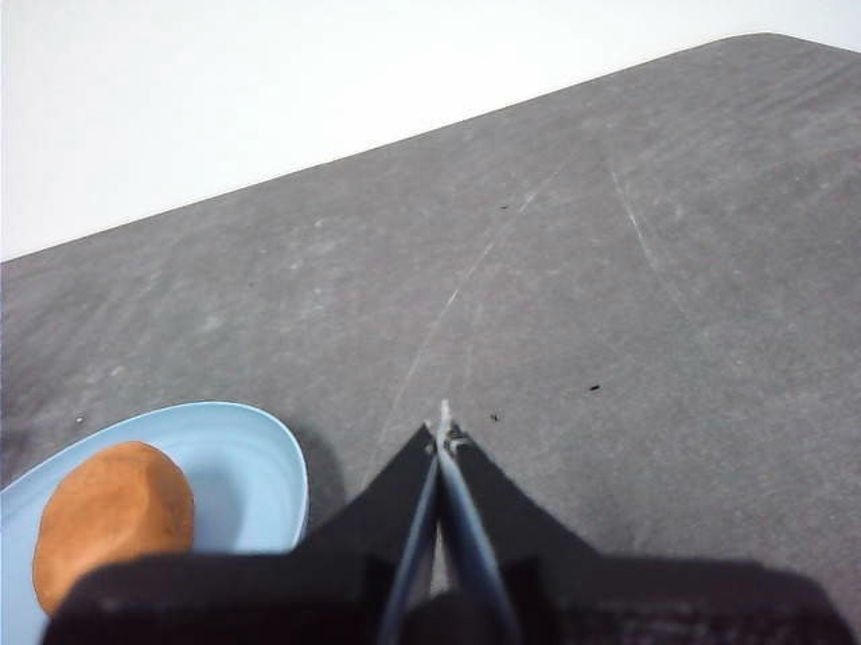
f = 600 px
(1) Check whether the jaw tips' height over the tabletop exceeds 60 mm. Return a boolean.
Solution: true
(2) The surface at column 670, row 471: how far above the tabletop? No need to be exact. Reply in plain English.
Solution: Its height is 0 mm.
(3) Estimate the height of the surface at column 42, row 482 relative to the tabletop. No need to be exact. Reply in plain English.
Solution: It's 21 mm up.
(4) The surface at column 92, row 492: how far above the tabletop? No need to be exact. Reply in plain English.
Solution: It's 60 mm up.
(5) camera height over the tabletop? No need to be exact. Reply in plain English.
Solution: It's 216 mm up.
